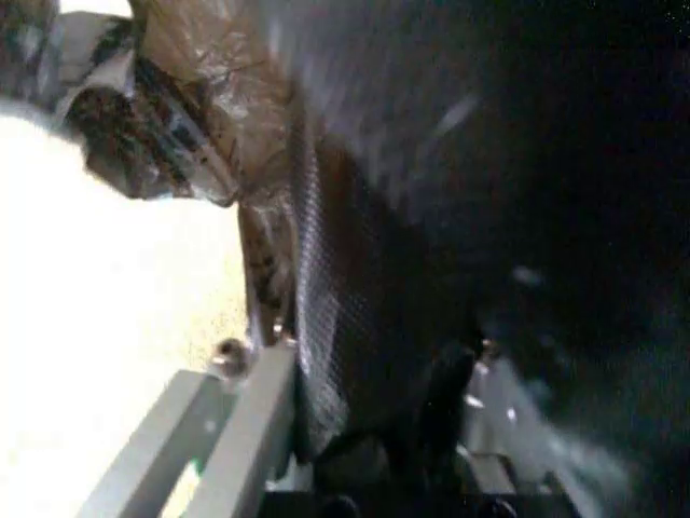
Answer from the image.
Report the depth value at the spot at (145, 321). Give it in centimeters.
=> 30.5 cm.
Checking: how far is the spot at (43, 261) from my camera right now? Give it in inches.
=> 11.5 in.
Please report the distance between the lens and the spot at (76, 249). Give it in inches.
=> 11.8 in.
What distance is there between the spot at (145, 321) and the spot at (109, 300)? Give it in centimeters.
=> 3.2 cm.
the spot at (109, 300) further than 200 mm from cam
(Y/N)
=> Y.
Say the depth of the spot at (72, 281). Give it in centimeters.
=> 29.5 cm.
